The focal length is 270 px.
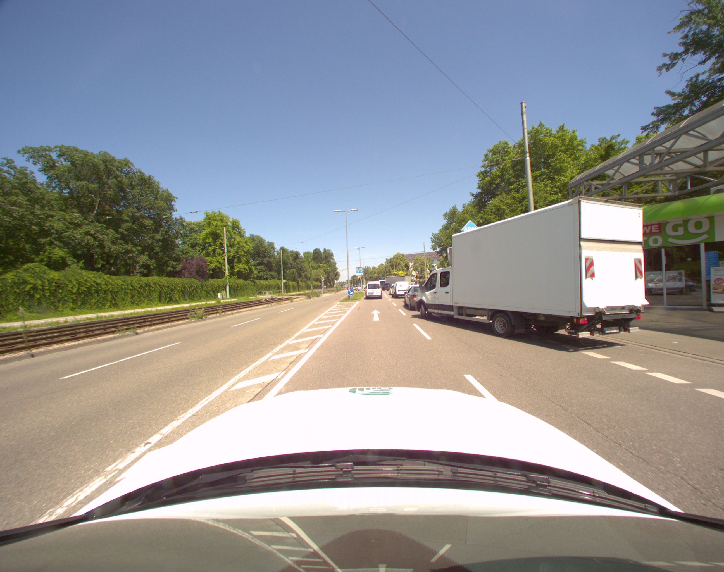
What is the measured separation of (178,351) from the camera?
6.66 m

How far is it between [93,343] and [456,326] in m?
11.8

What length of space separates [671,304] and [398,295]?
65.8 feet

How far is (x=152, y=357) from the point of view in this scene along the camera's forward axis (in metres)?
6.09

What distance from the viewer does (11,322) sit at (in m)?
15.2

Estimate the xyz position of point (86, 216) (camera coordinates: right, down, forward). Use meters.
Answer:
(-30.19, -7.19, 29.15)

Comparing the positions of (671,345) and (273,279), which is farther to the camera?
(273,279)

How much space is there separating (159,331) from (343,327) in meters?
7.18

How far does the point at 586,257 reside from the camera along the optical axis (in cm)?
583

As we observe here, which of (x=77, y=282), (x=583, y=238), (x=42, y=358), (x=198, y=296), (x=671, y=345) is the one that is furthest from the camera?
(x=198, y=296)

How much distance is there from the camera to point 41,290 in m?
17.3

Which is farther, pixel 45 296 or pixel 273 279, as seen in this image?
pixel 273 279

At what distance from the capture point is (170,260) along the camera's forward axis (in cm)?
3645

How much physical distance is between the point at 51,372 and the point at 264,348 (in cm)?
394

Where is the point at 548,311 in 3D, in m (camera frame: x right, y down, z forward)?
(4.32, 0.63, 6.44)

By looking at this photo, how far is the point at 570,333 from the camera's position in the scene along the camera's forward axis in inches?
248

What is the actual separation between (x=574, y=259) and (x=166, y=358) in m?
9.28

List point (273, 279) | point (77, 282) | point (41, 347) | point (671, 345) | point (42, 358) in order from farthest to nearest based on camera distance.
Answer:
point (273, 279), point (77, 282), point (41, 347), point (42, 358), point (671, 345)

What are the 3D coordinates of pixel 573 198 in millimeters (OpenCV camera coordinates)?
(4486, -1847, 5891)

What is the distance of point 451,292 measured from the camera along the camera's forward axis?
1006cm

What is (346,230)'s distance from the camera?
2612 centimetres

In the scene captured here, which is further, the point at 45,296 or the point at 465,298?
the point at 45,296

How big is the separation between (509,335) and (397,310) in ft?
28.1
